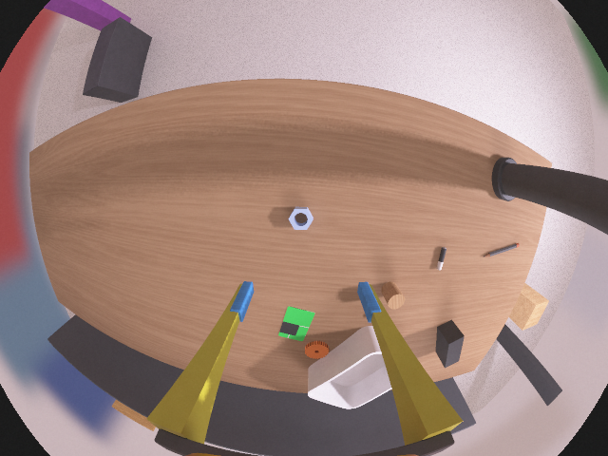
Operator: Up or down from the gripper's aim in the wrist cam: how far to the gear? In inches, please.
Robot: Moving 11.5 inches down aligns it.
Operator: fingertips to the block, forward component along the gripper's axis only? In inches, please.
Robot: Looks like 5.3 inches.
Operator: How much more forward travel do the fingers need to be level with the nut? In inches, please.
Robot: 7.8 inches or so.
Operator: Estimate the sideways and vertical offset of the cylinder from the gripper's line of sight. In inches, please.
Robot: Go 5.7 inches right and 5.0 inches down.
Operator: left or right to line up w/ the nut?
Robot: Easy: left.
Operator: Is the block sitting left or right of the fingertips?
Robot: For the block, it's right.
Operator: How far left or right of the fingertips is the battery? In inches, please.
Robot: Looks like 9.9 inches right.
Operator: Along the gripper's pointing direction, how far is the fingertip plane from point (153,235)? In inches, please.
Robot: Roughly 8.5 inches ahead of the tips.
